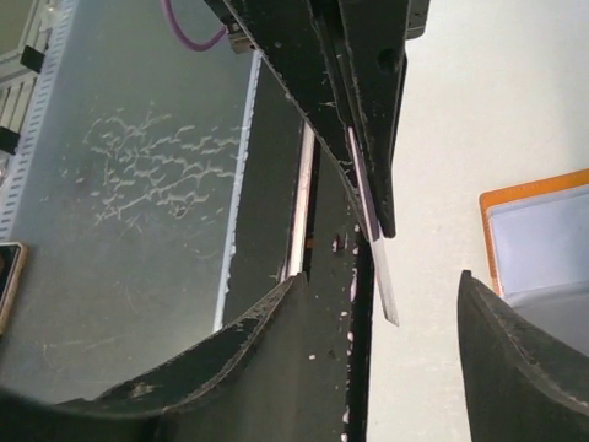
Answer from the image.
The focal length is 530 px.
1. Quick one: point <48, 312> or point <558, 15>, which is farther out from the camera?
The more distant is point <48, 312>.
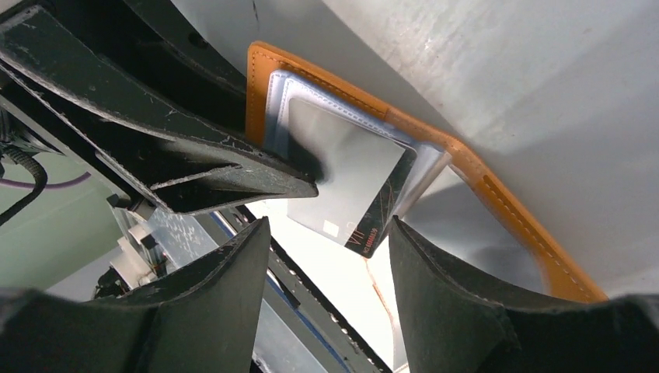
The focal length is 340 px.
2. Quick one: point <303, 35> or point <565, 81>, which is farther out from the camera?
The more distant is point <303, 35>.
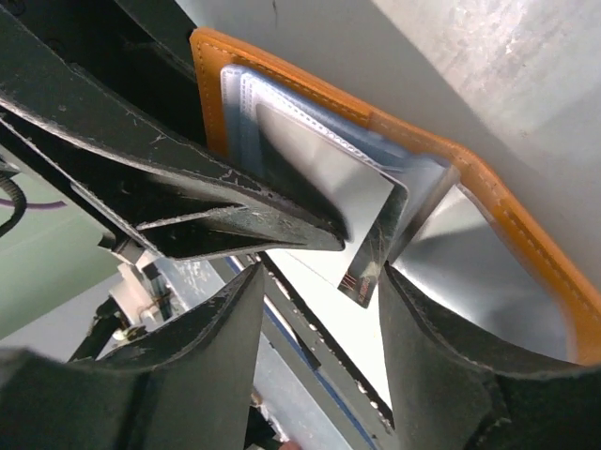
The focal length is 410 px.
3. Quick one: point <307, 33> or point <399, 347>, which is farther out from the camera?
The more distant is point <307, 33>.
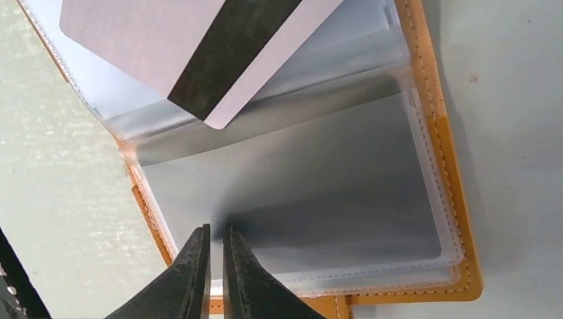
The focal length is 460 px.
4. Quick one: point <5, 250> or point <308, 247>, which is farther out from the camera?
The more distant is point <5, 250>.
